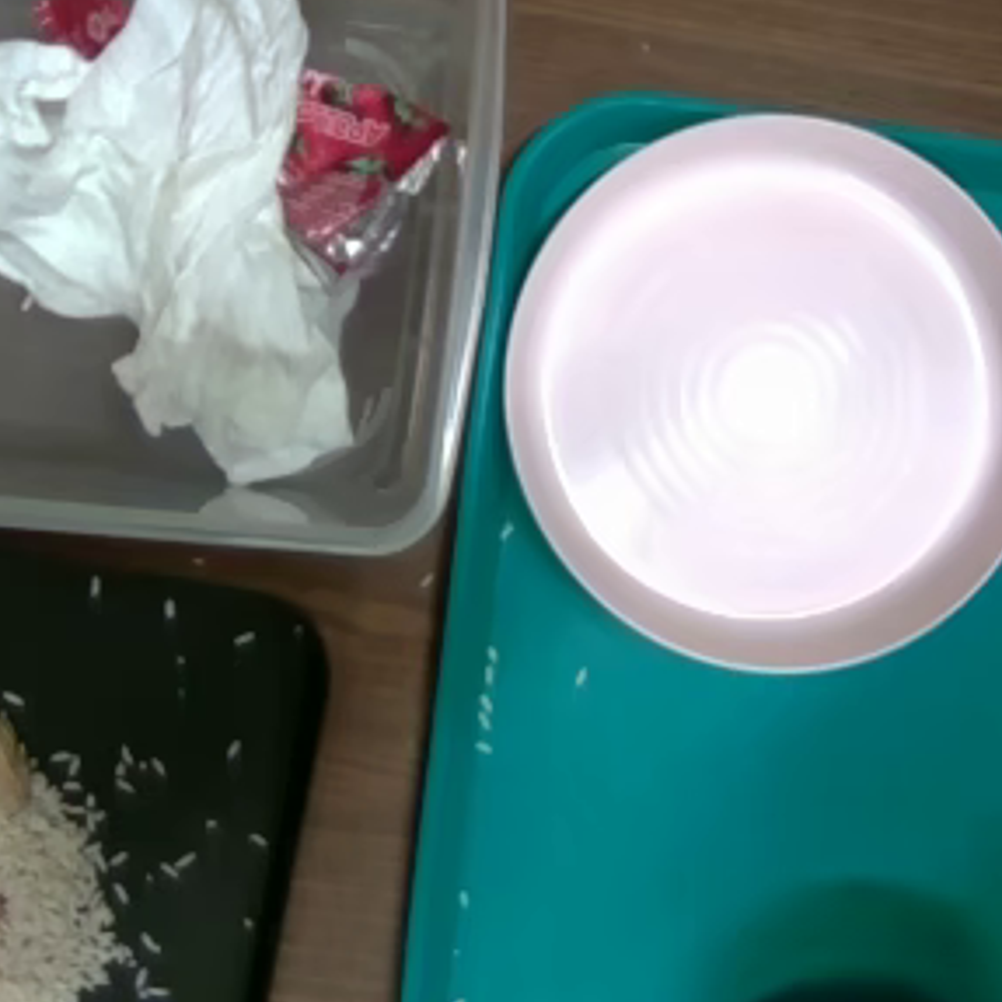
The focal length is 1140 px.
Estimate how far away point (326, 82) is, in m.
0.370
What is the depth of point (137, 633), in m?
0.377
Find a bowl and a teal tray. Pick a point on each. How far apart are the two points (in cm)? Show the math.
Bowl: at (780, 392), depth: about 39.6 cm
Teal tray: at (717, 836), depth: about 38.7 cm
Gap across the image: about 15.3 cm
Depth gap = 39.6 - 38.7 = 0.9 cm
Total distance = sqrt(gap across the image^2 + depth gap^2) = sqrt(15.3^2 + 0.9^2) = 15.3 cm
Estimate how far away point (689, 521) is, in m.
0.390
